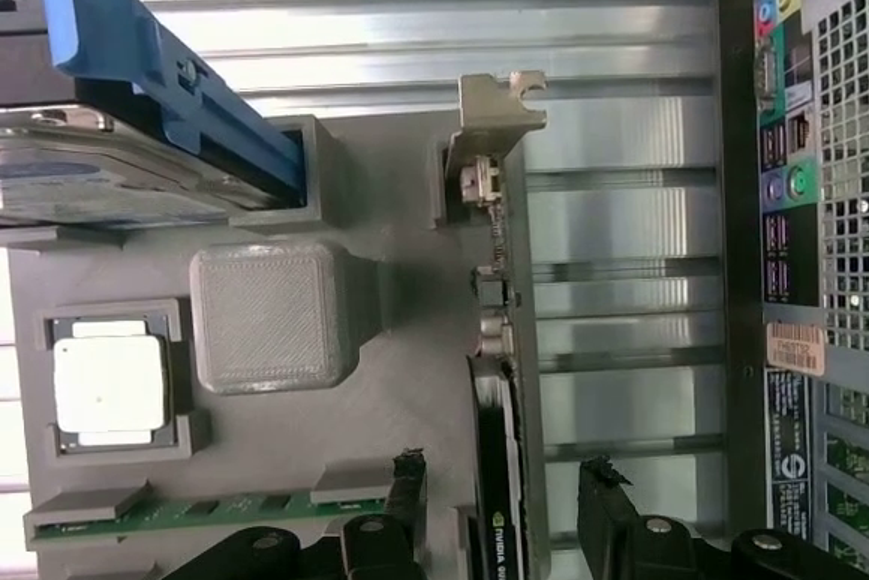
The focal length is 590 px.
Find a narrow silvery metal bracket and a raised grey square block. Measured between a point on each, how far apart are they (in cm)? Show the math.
Narrow silvery metal bracket: at (502, 108), depth ≈ 12.9 cm
Raised grey square block: at (270, 319), depth ≈ 10.8 cm
Gap in the image plane ≈ 6.3 cm
Depth gap = 12.9 − 10.8 = 2.1 cm
Total distance = √(gap in the image plane² + depth gap²) = √(6.3² + 2.1²) = 6.6 cm
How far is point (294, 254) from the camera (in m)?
0.109
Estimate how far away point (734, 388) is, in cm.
24.6
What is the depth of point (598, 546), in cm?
12.2
